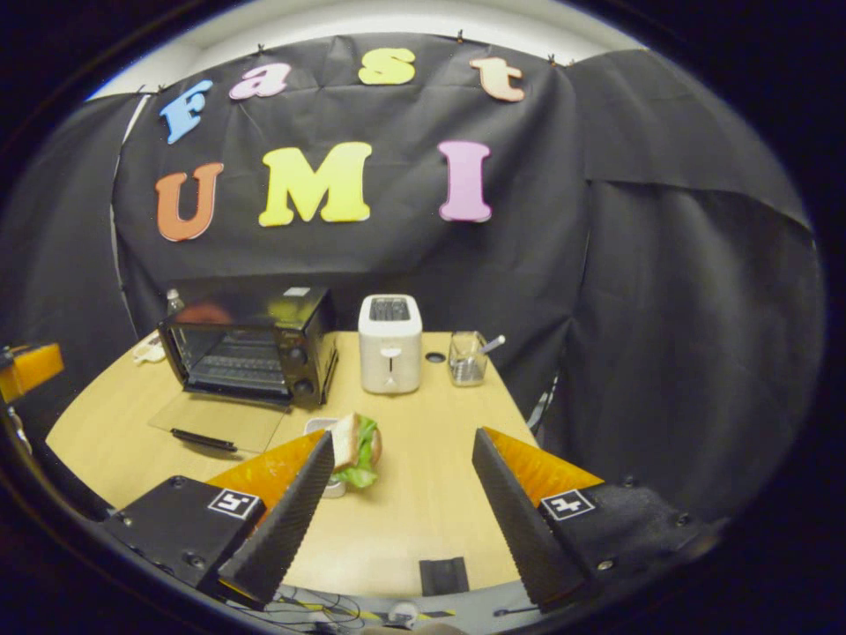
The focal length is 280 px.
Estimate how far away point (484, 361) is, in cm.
57.7
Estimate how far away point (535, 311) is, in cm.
87.1
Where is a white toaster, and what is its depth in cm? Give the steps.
Pixel: (389, 344)
Endpoints: (359, 344), (421, 344)
Size in pixels = 421 - 359 = 62 px
Actual size ≈ 11.6 cm
Distance from the camera = focal length × actual size / size in pixels = 280 × 11.6 / 62 = 52.4 cm
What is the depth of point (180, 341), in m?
0.470
